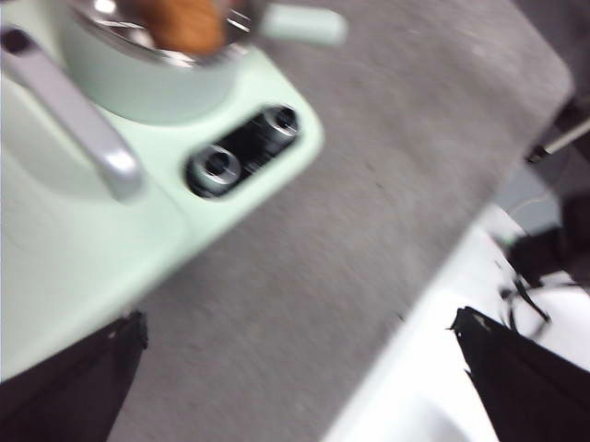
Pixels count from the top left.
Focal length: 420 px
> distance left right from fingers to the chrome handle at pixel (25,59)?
Left 174mm
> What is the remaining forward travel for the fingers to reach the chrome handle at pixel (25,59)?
175mm
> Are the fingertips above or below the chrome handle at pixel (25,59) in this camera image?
Below
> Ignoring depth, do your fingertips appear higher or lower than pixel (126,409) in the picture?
Higher
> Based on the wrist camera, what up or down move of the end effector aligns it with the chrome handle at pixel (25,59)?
Up 74mm
